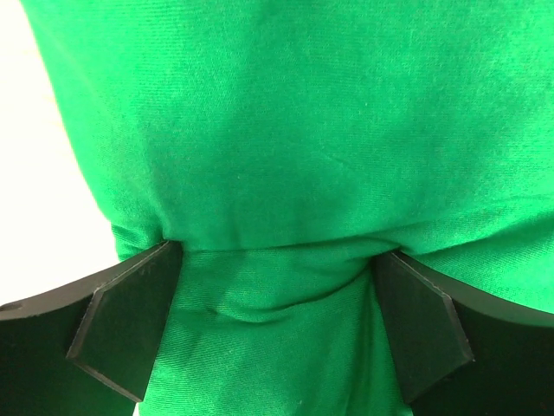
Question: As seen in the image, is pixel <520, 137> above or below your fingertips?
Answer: above

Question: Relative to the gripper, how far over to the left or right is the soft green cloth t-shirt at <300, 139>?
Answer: right by 0.4 in

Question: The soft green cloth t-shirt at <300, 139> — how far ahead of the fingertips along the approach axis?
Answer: 0.5 in

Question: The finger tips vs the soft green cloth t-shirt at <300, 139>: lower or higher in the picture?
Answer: lower

